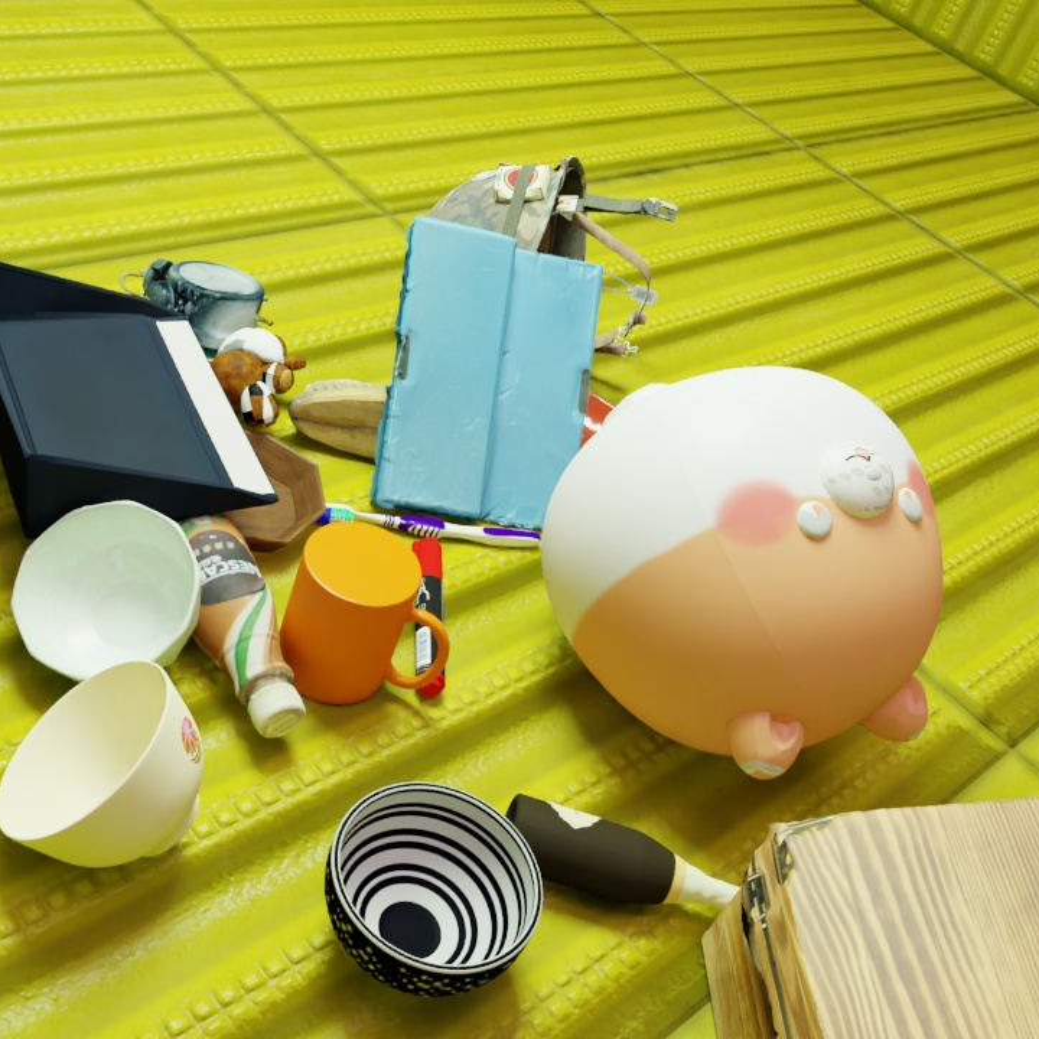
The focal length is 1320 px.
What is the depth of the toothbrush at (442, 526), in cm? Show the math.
Edges: (322, 513), (540, 542)
Actual span across the line of sight ≈ 17.1 cm
Apparent span = √((540 − 322)² + (542 − 513)²) = 220 px
Distance from the camera = focal length × actual span ÷ apparent span = 1320 × 17.1 ÷ 220 = 102.6 cm
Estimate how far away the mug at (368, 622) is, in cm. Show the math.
Edges: (357, 522), (357, 702)
Actual span across the line of sight ≈ 11.8 cm
Apparent span = 702 − 522 = 180 px
Distance from the camera = focal length × actual span ÷ apparent span = 1320 × 11.8 ÷ 180 = 86.5 cm
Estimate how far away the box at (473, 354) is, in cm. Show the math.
Edges: (506, 234), (465, 519)
Actual span across the line of sight ≈ 23.0 cm
Apparent span = √((506 − 465)² + (519 − 234)²) = 288 px
Distance from the camera = focal length × actual span ÷ apparent span = 1320 × 23.0 ÷ 288 = 105.4 cm
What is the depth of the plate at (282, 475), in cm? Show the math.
Edges: (288, 446), (254, 551)
Actual span across the line of sight ≈ 8.2 cm
Apparent span = √((288 − 254)² + (551 − 446)²) = 110 px
Distance from the camera = focal length × actual span ÷ apparent span = 1320 × 8.2 ÷ 110 = 98.4 cm
